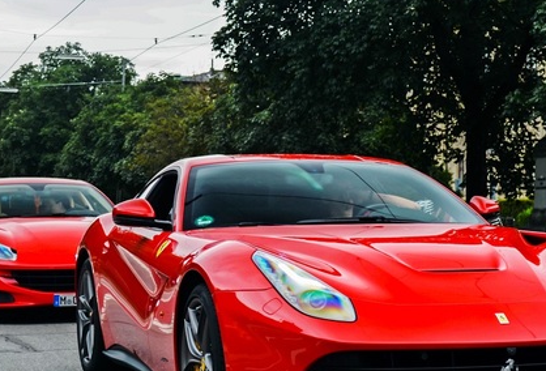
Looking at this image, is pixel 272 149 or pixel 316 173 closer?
pixel 316 173

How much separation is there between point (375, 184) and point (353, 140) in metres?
39.6

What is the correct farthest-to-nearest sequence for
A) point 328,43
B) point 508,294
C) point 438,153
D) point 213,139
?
point 213,139
point 438,153
point 328,43
point 508,294

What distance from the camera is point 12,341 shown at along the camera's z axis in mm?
10434

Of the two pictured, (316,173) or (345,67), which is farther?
(345,67)

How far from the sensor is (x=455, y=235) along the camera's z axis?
5.93 meters

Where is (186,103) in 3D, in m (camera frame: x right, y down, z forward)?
(-4.52, -4.25, 67.60)

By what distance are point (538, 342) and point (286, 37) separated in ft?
102

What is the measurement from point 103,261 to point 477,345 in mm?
3461

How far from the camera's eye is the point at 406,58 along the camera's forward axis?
33.9 m

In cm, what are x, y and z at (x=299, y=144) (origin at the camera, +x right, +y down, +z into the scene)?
(75, -116, 3648)

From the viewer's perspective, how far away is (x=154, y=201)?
7450 mm

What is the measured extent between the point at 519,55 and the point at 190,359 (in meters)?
30.7

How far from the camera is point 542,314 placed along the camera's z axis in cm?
506

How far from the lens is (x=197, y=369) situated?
5.64 metres

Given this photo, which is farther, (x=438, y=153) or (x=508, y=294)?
(x=438, y=153)

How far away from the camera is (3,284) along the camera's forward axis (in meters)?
12.1

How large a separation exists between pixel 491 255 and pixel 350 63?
28.4m

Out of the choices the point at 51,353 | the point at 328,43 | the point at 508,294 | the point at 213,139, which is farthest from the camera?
the point at 213,139

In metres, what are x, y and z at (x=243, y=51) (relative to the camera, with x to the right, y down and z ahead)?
(-0.82, -3.73, 36.20)

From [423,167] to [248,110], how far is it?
6132 mm

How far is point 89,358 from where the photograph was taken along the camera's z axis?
26.6ft

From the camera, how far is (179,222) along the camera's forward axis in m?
6.52
